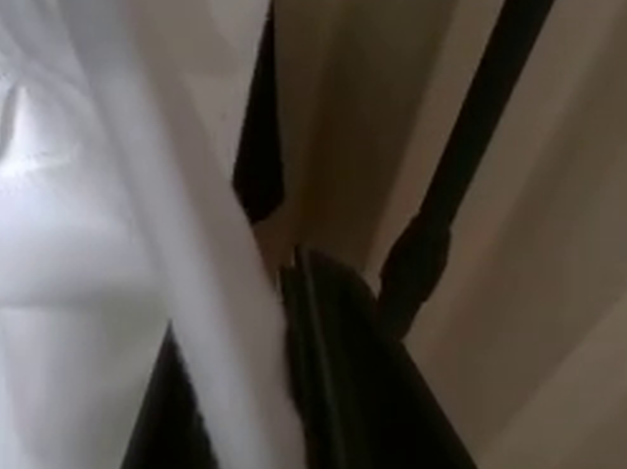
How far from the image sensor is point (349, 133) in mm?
808

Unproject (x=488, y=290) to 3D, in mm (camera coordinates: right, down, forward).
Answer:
(176, 59, 857)

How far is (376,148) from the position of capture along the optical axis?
0.80 m

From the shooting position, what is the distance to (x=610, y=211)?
740 mm

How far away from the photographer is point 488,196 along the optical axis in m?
0.77

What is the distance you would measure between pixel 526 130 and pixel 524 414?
0.40 m

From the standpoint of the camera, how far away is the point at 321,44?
75.7 centimetres

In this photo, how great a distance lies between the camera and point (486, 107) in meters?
0.41

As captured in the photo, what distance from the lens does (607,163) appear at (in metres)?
0.71

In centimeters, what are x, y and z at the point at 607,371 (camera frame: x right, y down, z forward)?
(30.1, 14.4, 87.3)

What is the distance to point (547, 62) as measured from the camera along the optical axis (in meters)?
0.66

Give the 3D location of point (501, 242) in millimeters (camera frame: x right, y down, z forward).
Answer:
(177, 10, 811)

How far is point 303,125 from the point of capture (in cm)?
82.6
